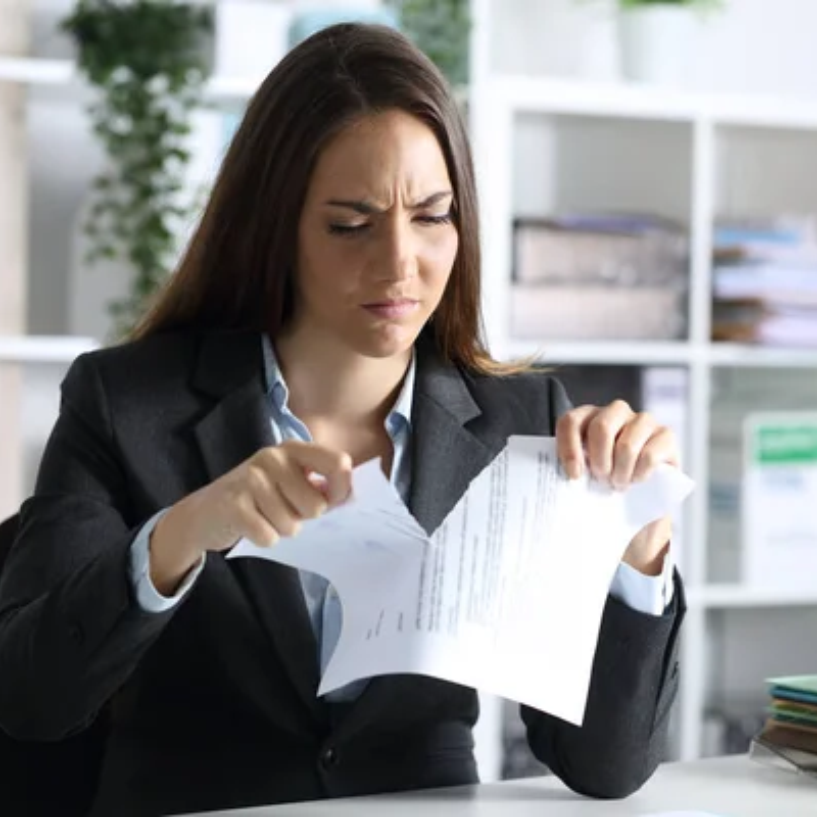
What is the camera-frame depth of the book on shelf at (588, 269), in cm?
328.1
